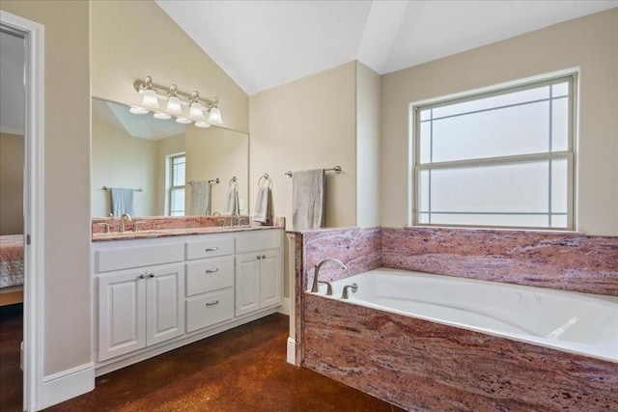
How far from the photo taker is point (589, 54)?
2275 mm

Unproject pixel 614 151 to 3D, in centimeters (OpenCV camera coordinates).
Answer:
(201, -36, 219)

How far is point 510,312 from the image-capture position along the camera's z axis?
7.91ft

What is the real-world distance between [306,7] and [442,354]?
2.60 meters

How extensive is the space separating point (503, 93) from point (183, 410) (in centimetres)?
314

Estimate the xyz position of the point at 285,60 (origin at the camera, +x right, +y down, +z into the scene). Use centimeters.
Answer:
(-22, -137, 313)

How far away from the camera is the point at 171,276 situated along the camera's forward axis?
2.42 meters

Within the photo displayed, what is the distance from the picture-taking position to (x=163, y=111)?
9.56ft

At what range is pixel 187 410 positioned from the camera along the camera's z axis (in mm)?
1775

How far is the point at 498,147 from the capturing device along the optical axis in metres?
2.73

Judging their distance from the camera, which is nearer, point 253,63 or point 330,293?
point 330,293

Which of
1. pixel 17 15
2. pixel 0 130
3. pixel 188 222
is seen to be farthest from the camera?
pixel 188 222

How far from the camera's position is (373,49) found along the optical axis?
9.51ft

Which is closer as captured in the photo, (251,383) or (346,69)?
(251,383)

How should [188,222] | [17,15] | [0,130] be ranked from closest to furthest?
[17,15]
[0,130]
[188,222]

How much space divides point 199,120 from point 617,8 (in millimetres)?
3224

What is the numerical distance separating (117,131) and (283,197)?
1556mm

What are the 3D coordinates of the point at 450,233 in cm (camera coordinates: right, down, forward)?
(120, 23, 284)

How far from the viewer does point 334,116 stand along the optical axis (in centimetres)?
301

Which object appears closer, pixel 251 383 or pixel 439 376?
pixel 439 376

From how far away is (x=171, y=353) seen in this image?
243 centimetres

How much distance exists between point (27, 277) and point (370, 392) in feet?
6.43

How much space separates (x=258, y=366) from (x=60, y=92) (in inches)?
80.3
